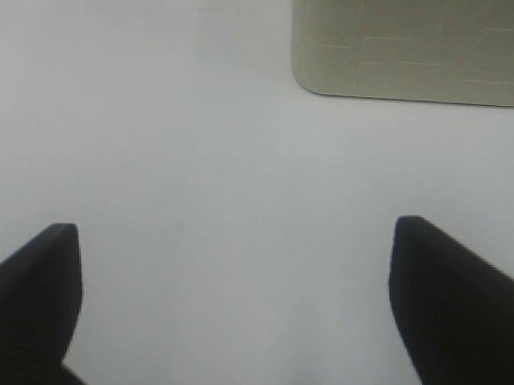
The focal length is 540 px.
(1) What's the sideways correction so the jaws line up with the beige basket @ column 425, row 17, in centimetres? Use a full sentence.
Solution: For the fingers to line up with the beige basket @ column 425, row 17, the hand should shift 14.2 centimetres to the right.
(2) How far is the beige basket @ column 425, row 17 displaced vertically from the end effector's aim, in the end effector frame, in centimetres? Use a full sentence.
Solution: The up/down offset of the beige basket @ column 425, row 17 from the tool axis, in the gripper frame, is 0.2 centimetres up.
(3) the depth at the beige basket @ column 425, row 17, in centimetres? Use a full sentence.
Solution: The camera's distance to the beige basket @ column 425, row 17 comes out to 38.4 centimetres.
